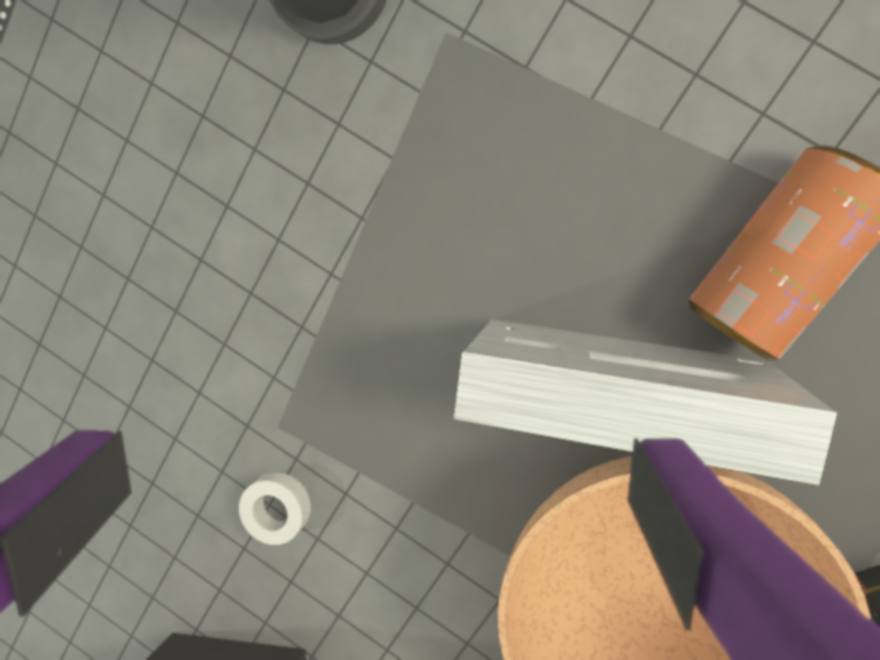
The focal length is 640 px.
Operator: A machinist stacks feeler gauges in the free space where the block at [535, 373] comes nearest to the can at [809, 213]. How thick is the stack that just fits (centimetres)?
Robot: approx. 0.6cm
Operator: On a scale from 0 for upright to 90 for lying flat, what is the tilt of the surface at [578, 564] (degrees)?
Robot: approx. 55 deg
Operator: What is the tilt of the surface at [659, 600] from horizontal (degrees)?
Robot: approx. 0 deg
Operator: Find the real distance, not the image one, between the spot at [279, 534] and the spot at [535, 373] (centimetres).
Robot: approx. 29.4cm
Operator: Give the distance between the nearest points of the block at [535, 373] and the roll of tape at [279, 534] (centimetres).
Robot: approx. 18.8cm
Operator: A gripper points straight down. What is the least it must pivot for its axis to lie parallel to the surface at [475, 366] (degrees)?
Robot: approx. 90 deg
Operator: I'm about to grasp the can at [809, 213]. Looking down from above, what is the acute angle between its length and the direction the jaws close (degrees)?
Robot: approx. 57 deg
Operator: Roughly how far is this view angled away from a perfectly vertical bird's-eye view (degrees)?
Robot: approx. 16 deg
